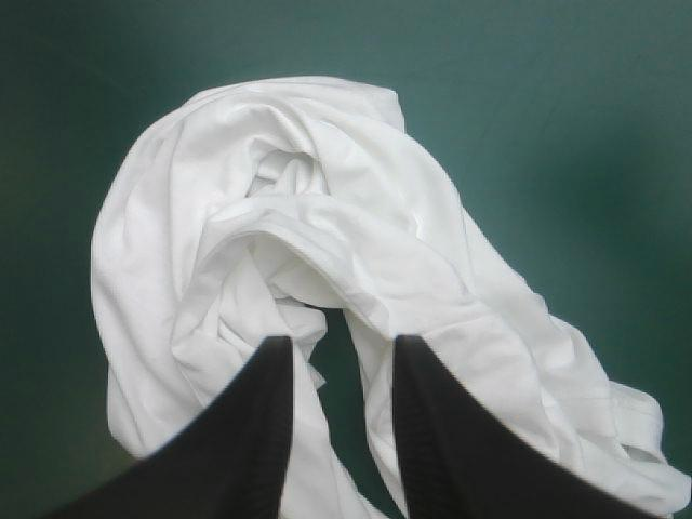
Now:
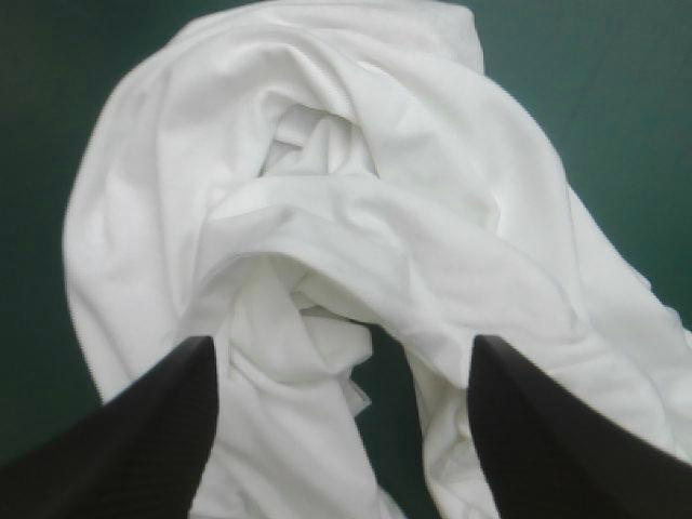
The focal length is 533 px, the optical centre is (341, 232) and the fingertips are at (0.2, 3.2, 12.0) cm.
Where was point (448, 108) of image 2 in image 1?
[380, 153]
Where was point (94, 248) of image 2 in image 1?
[116, 251]
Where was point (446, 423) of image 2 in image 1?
[381, 381]
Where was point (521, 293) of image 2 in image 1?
[428, 271]
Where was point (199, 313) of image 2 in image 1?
[199, 287]
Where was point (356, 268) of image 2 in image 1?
[315, 246]
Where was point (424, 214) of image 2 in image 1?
[363, 219]
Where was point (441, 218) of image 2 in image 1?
[374, 222]
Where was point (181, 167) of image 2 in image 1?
[187, 190]
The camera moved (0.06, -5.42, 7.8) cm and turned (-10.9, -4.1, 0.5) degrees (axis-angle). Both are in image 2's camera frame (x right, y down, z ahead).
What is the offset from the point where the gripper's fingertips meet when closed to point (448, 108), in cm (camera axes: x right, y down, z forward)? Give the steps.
Match in image 1: (380, 153)
Lens distortion: small
Corrected for the turn = (380, 153) rotated by (10.9, 4.1, -0.5) degrees = (420, 43)
Parallax in y = 43 - 108 = -65 px
Pixels from centre = 43 - 232 = -189 px
Depth = (focal length * move down - pixels from centre * move ahead) / parallax = (533 * (-5.42) - (-189) * 7.8) / (-65) = (-2888.86 - (-1474.2)) / (-65) = -1414.66 / (-65) = 21.8 cm
Right of the camera = (x - centre x) * depth / focal length = (448 - 341) * 21.8 / 533 = 4.4 cm
Down from the camera = (y - centre y) * depth / focal length = (108 - 232) * 21.8 / 533 = -5.1 cm
From the fingertips = (right, down, depth) - fingertips = (4.4, -5.1, 21.8) - (0.2, 3.2, 12.0) = (4.2, -8.3, 9.8) cm
Between the fingers? no
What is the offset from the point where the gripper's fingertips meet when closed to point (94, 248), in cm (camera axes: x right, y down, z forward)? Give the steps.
Match in image 1: (116, 251)
Lens distortion: small
Corrected for the turn = (116, 251) rotated by (10.9, 4.1, -0.5) degrees = (157, 152)
Parallax in y = 152 - 248 = -96 px
Pixels from centre = 152 - 232 = -80 px
Depth = (focal length * move down - pixels from centre * move ahead) / parallax = (533 * (-5.42) - (-80) * 7.8) / (-96) = (-2888.86 - (-624)) / (-96) = -2264.86 / (-96) = 23.6 cm
Right of the camera = (x - centre x) * depth / focal length = (94 - 341) * 23.6 / 533 = -10.9 cm
Down from the camera = (y - centre y) * depth / focal length = (248 - 232) * 23.6 / 533 = 0.7 cm
From the fingertips = (right, down, depth) - fingertips = (-10.9, 0.7, 23.6) - (0.2, 3.2, 12.0) = (-11.1, -2.5, 11.6) cm
Between the fingers? no
